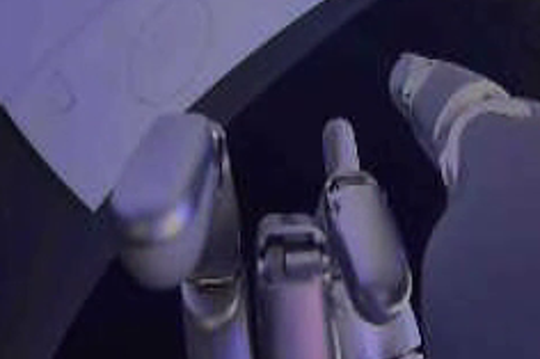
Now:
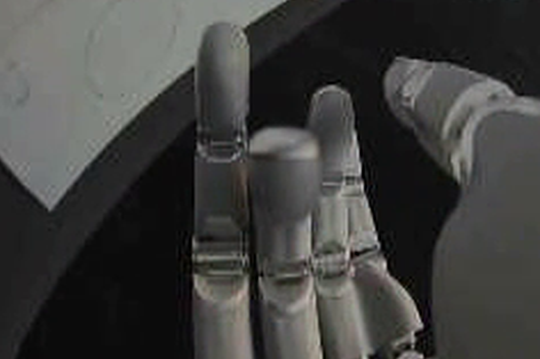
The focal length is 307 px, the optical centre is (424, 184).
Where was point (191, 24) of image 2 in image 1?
[227, 31]
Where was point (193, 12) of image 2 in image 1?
[229, 20]
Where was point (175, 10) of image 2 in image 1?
[212, 19]
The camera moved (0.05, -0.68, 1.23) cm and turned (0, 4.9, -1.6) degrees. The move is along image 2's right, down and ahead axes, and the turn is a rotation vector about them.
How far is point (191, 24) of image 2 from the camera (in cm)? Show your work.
Same point in image 1: (227, 31)
Lens distortion: too large to triangulate
Depth ≈ 15.6 cm
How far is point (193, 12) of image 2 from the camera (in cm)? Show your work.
Same point in image 1: (229, 20)
Lens distortion: too large to triangulate
Depth ≈ 15.1 cm
